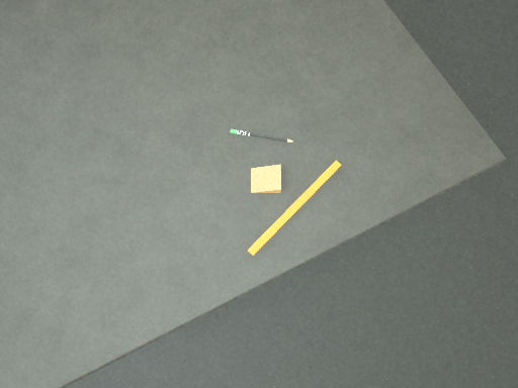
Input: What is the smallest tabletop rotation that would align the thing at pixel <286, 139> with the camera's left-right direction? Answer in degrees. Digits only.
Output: 10
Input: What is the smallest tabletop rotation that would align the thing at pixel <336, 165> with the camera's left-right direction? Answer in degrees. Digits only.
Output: 46
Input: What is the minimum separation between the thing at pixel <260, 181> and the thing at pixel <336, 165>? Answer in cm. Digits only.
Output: 3.1
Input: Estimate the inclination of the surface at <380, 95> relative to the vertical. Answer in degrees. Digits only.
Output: 90
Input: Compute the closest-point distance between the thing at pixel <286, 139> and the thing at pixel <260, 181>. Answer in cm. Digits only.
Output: 5.4
